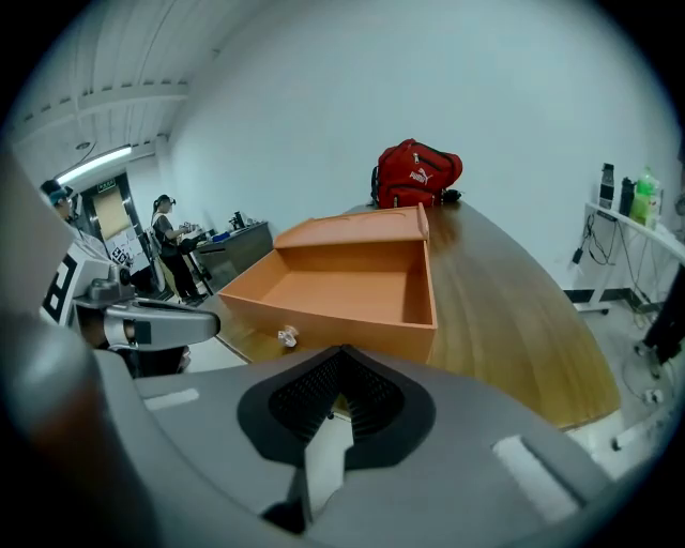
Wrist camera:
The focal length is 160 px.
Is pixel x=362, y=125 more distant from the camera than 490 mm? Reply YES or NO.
YES.
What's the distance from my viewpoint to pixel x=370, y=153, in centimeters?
The depth is 76.9 cm.
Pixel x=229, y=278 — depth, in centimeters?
Roughly 129.5 cm.
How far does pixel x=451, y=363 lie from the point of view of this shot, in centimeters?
The camera is 10.3 cm from pixel x=451, y=363.
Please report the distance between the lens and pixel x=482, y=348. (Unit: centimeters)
Roughly 10.2 cm from the viewpoint.
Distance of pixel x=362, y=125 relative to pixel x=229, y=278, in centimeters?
It's about 154.5 cm.
